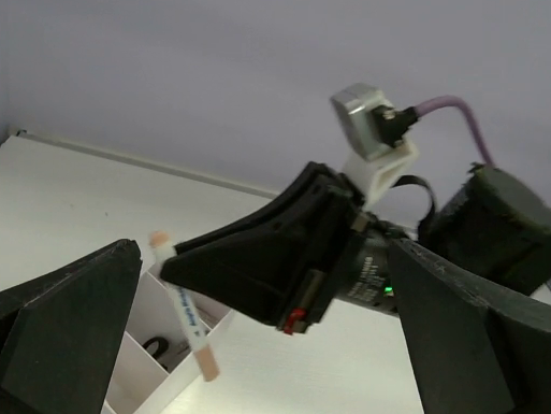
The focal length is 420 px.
**Measure how much further back pixel 546,66 is relative to pixel 408,322.
(A) 0.591 m (B) 1.298 m**
(A)

**Figure out whether pixel 379,295 or pixel 175,409 is nearer the camera.
(A) pixel 379,295 (B) pixel 175,409**
(A)

**I need the actual distance from pixel 379,295 to pixel 29,75, not the on-screen one.
(A) 0.668 m (B) 0.316 m**
(A)

**Taking pixel 267,380 as the closer one, how much farther is pixel 67,166?
(A) 0.076 m (B) 0.157 m**
(B)

**How far from the camera would you say pixel 29,75 is?
(A) 0.670 m (B) 0.310 m**
(A)

**What's the spatial distance between pixel 408,322 and pixel 67,166?
(A) 0.329 m (B) 0.466 m (C) 0.661 m**
(C)

